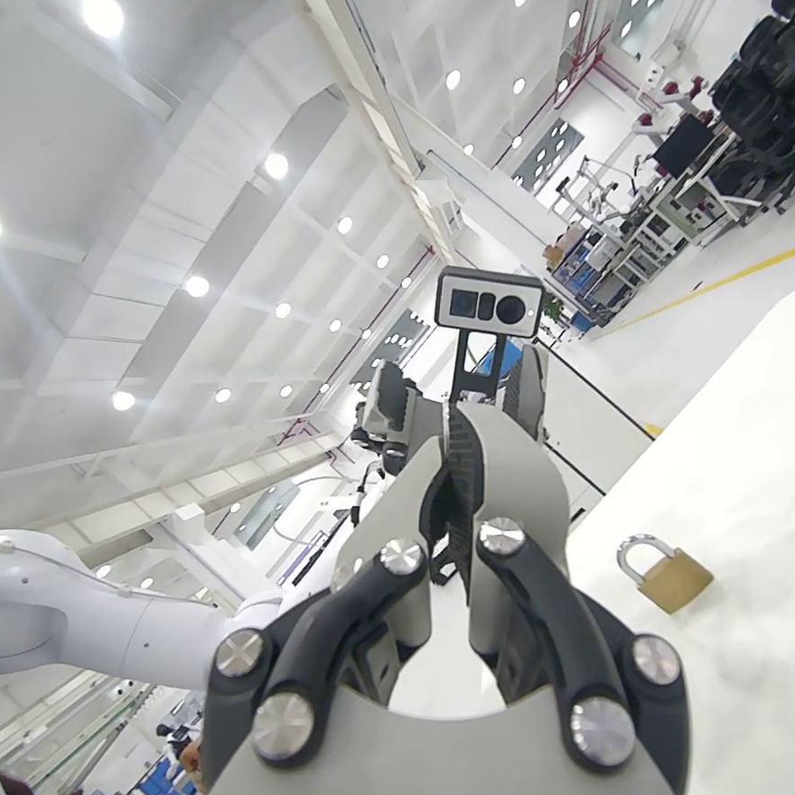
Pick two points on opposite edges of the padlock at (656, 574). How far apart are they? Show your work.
Real size ≈ 4.2 cm
Endpoints: (642, 593), (677, 548)
Size in pixels = √((677 - 642)² + (593 - 548)²) = 57 px
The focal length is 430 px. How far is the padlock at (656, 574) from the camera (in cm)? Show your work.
Distance from the camera = focal length · real size / size in pixels = 430 · 4.2 / 57 = 31.7 cm
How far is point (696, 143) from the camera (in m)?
3.553
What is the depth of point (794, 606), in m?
0.226
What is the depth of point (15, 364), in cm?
316.1
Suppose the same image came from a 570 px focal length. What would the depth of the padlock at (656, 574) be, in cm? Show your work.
Distance from the camera = focal length · real size / size in pixels = 570 · 4.2 / 57 = 42.0 cm
